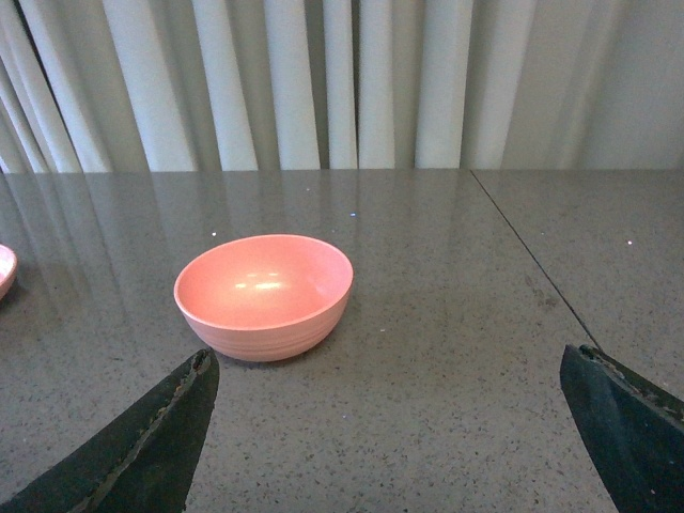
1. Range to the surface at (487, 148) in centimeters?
About 71.8 centimetres.
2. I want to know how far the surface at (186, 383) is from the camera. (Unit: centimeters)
Approximately 8.4 centimetres.
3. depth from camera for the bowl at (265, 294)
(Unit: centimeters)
Estimated at 40.1 centimetres.
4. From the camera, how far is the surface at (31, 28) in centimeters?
Its depth is about 61.5 centimetres.
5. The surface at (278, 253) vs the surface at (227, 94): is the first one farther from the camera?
no
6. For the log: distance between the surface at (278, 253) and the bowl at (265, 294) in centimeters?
Roughly 4.0 centimetres.
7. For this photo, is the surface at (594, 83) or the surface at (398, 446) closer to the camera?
the surface at (398, 446)
